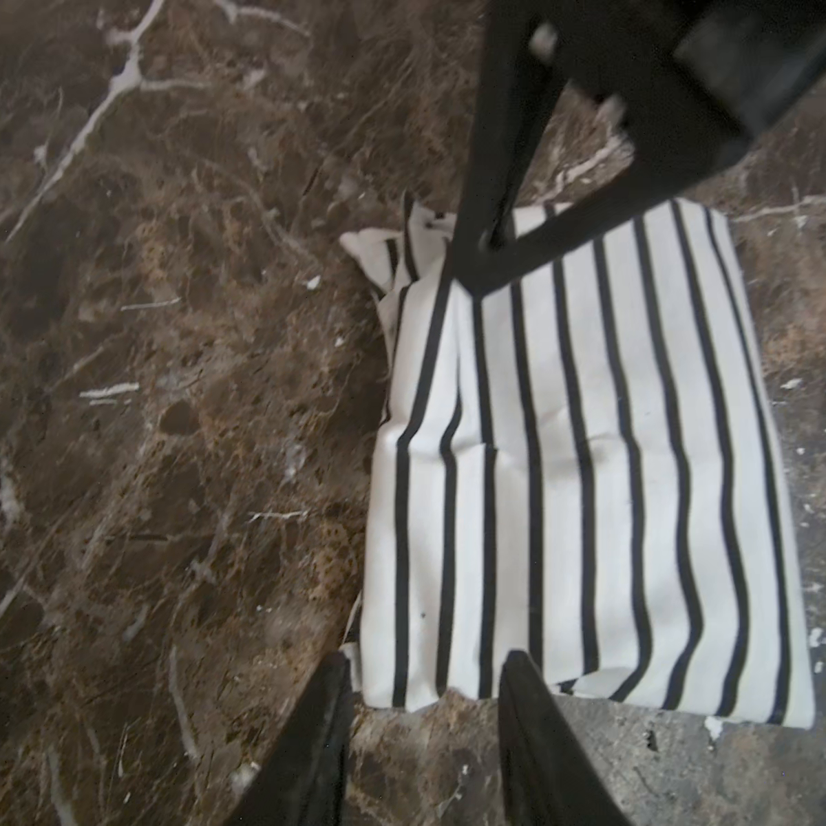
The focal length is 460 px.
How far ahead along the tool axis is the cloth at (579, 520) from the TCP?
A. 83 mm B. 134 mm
A
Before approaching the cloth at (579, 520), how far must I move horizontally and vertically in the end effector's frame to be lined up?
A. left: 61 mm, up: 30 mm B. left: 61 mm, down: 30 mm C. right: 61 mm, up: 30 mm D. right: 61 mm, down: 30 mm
D
